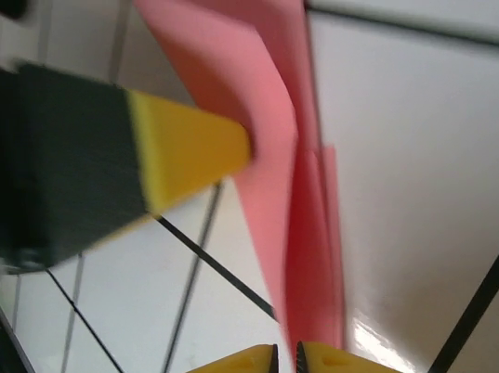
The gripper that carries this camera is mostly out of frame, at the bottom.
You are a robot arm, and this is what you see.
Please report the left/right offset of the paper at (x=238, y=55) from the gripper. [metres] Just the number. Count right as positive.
-0.017
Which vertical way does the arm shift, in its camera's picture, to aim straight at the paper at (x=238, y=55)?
up
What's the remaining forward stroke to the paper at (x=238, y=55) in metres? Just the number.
0.077
